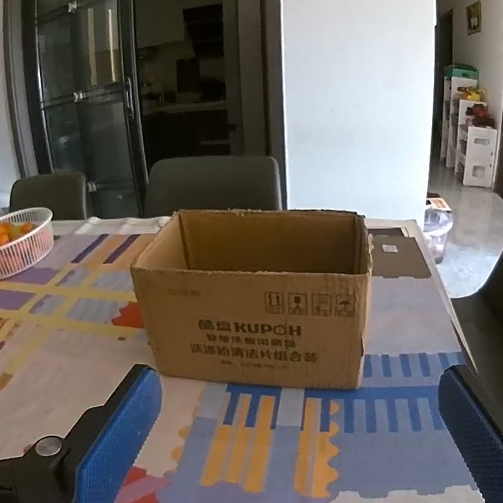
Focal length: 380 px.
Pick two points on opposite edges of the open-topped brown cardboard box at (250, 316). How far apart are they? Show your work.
Physical size ~ 20.7 cm
Edge pixels: (249, 384), (252, 210)
Size in the image = sqrt((252 - 249)**2 + (384 - 210)**2) = 174 px
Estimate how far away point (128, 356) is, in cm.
44.8
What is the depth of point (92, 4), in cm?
136.1
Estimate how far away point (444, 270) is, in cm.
205.9
